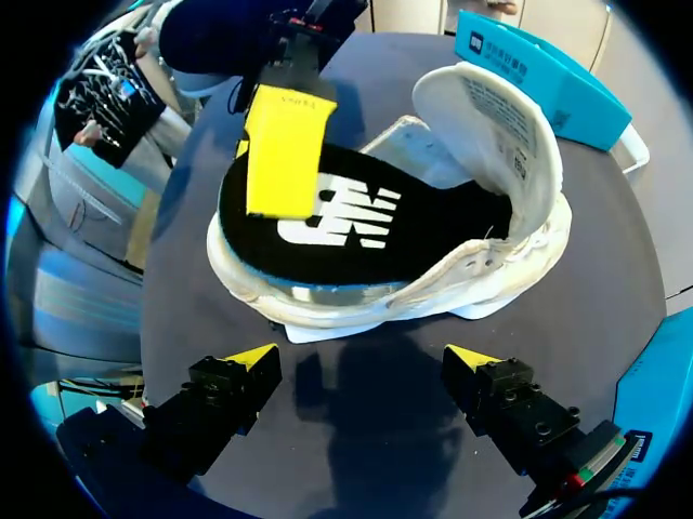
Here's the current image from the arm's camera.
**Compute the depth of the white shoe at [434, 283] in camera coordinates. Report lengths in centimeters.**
That's 9.2 centimeters.

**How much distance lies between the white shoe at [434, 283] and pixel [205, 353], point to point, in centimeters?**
The distance is about 23.0 centimeters.

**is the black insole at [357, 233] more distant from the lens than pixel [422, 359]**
nope

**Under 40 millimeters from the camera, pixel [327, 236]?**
nope

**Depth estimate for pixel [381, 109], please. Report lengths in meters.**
0.267 meters, roughly.

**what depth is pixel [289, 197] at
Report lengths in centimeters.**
Its depth is about 6.6 centimeters.

